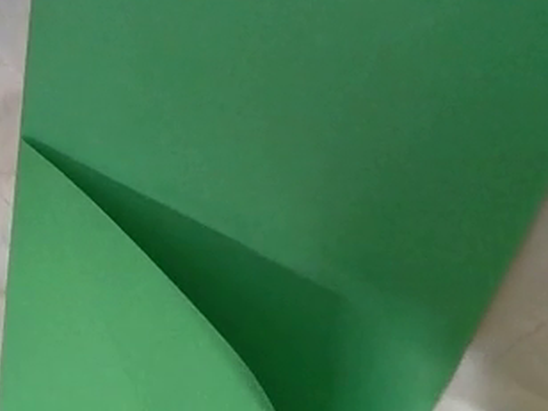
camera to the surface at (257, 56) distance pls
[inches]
4 inches from the camera.

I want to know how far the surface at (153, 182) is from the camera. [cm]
Estimated at 13 centimetres.

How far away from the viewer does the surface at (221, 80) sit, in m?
The camera is 0.11 metres from the surface at (221, 80).

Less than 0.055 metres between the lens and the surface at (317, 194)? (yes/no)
no

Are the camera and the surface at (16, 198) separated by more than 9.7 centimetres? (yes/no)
yes

